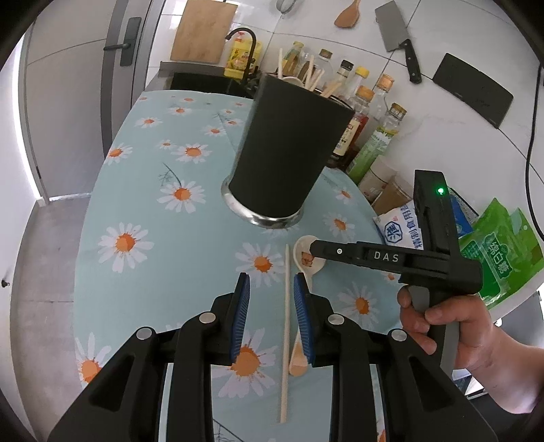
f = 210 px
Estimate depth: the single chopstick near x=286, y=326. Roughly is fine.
183 millimeters
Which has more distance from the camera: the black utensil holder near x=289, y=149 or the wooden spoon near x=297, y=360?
the black utensil holder
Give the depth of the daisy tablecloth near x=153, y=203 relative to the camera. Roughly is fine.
220 millimeters
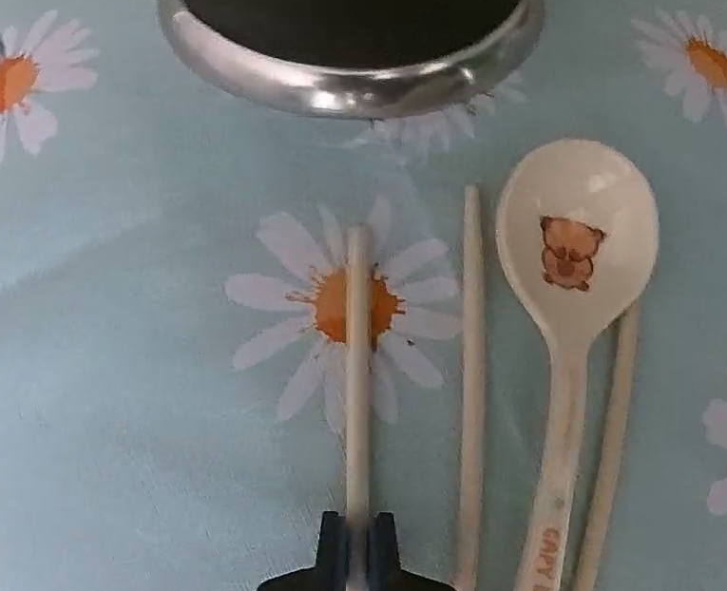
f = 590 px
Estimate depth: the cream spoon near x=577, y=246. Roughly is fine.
143 millimeters
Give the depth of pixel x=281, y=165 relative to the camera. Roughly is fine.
148 millimeters
